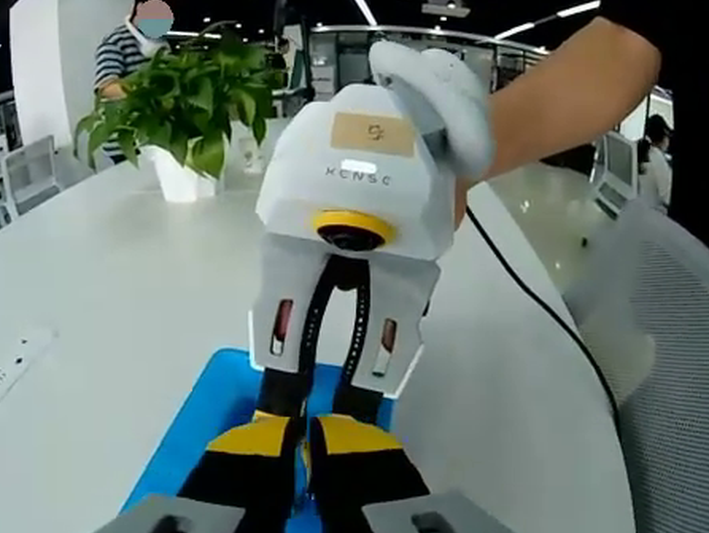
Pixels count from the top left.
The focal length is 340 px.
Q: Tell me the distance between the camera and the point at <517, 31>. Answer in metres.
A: approx. 4.375 meters
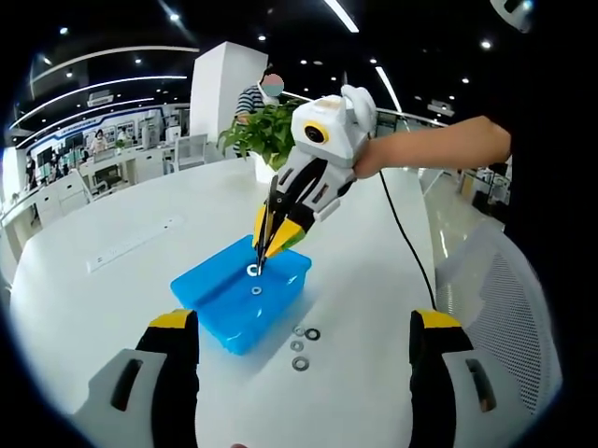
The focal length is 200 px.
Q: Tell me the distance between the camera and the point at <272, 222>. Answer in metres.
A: approx. 0.215 meters
